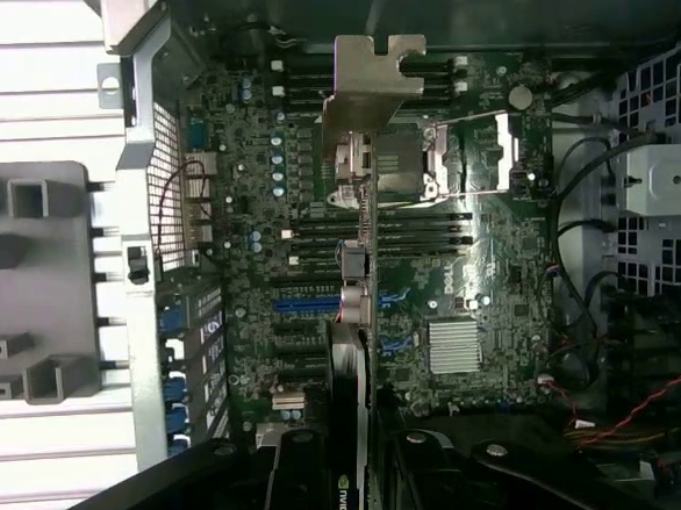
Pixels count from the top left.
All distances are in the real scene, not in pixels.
Give an estimate of the distance between point (249, 112) and point (379, 304). 0.192 m
what is distance of point (379, 304) to the camera 0.379 m
Point (331, 14) and point (150, 8): which one is nearer to the camera? Point (150, 8)
Please verify whether the lens is less than 0.8 m from point (499, 59). True or false? True
Quick one: depth of point (436, 371)? 0.392 m
In this picture, how far from the camera is point (249, 112)? 0.377 m
Checking: how far is point (659, 79) from my camera right now? 0.356 m
